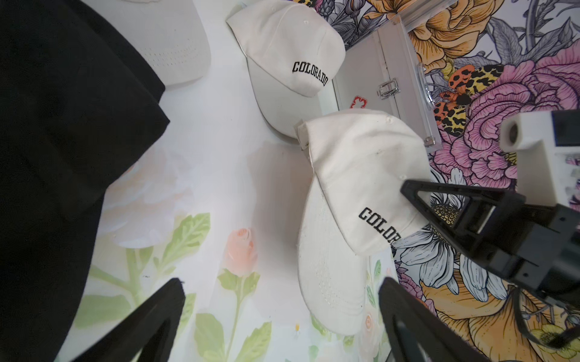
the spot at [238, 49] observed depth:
304 millimeters
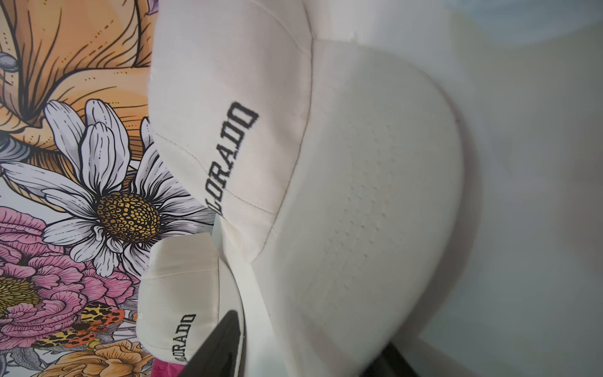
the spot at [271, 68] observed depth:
107 millimeters
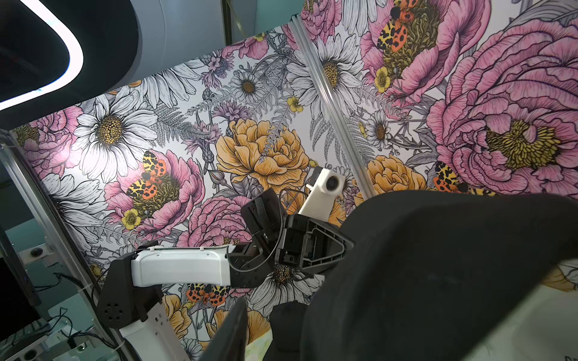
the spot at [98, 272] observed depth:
641 millimeters
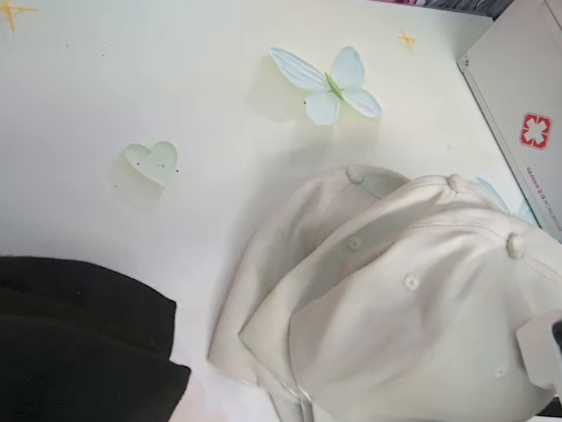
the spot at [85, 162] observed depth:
314 millimeters
